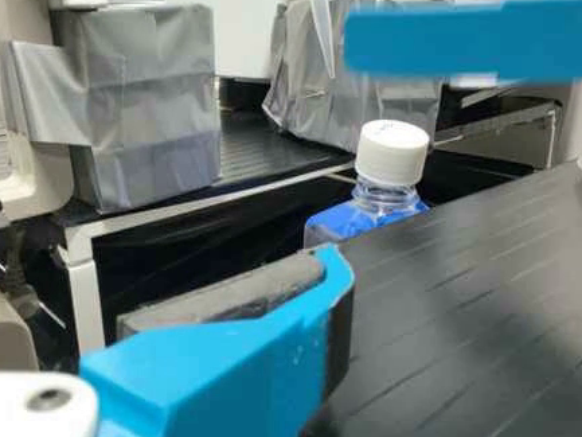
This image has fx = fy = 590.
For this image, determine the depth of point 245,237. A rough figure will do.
452 millimetres
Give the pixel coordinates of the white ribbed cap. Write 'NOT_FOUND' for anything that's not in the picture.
394,147
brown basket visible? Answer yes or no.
no
